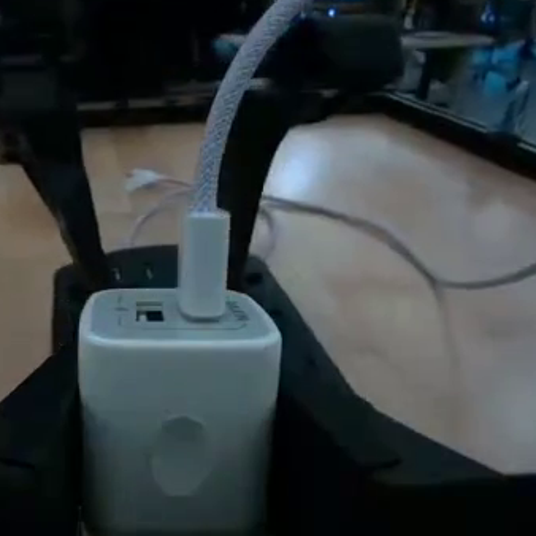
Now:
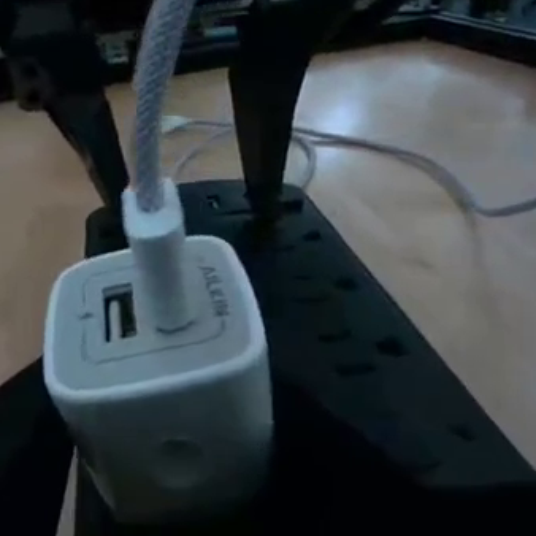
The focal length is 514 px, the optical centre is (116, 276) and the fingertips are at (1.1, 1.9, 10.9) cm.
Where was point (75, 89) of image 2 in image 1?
[51, 154]
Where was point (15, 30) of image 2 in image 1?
out of view
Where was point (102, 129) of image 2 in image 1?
[76, 191]
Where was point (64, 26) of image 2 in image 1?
[47, 93]
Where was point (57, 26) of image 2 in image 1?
[41, 92]
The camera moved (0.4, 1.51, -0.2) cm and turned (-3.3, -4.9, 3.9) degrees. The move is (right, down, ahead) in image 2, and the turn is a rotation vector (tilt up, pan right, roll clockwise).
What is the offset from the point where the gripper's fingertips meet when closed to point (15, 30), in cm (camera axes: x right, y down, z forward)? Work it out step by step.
Same point in image 1: out of view, so can't triangulate
Estimated depth ≈ 16.3 cm
Right of the camera = (x - centre x) * depth / focal length = (15 - 116) * 16.3 / 514 = -3.2 cm
Down from the camera = (y - centre y) * depth / focal length = (30 - 276) * 16.3 / 514 = -7.8 cm
From the fingertips = (right, down, depth) - fingertips = (-3.2, -7.8, 16.3) - (1.1, 1.9, 10.9) = (-4.3, -9.7, 5.4) cm
Would closing now pinch that exact spot? no
